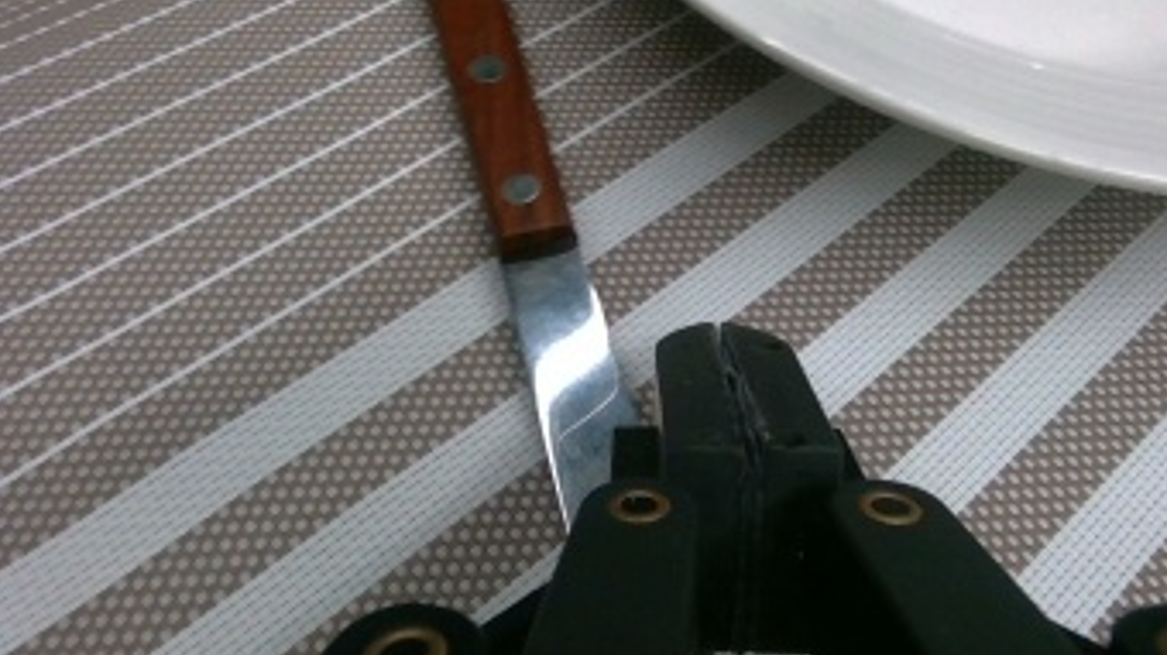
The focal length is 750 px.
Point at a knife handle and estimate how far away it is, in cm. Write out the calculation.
Position in the image: (516, 176)
Endpoints: (458, 98), (527, 78)
Size in the image = √((527 − 458)² + (98 − 78)²) = 72 px
Actual size ≈ 1.3 cm
Distance from the camera = focal length × actual size ÷ size in the image = 750 × 1.3 ÷ 72 = 13.5 cm
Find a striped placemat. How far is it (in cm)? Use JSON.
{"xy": [235, 450], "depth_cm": 10.9}
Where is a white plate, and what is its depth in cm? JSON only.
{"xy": [1151, 56], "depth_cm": 14.4}
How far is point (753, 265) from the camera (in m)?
0.127
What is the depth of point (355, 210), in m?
0.128
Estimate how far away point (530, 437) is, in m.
0.112
